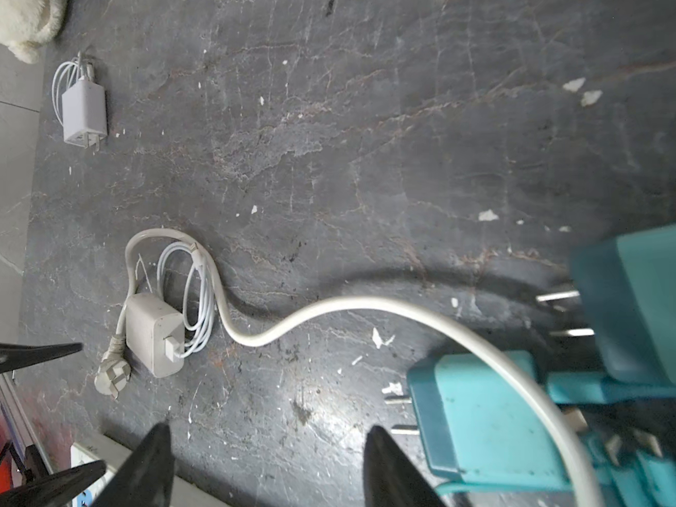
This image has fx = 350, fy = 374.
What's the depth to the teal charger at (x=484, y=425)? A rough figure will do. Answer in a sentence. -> The teal charger at (x=484, y=425) sits about 142 mm away.
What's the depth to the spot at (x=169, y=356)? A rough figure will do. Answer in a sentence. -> The spot at (x=169, y=356) sits about 243 mm away.
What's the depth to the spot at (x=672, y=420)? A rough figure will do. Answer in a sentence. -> The spot at (x=672, y=420) sits about 141 mm away.
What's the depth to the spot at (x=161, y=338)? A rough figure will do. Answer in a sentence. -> The spot at (x=161, y=338) sits about 239 mm away.
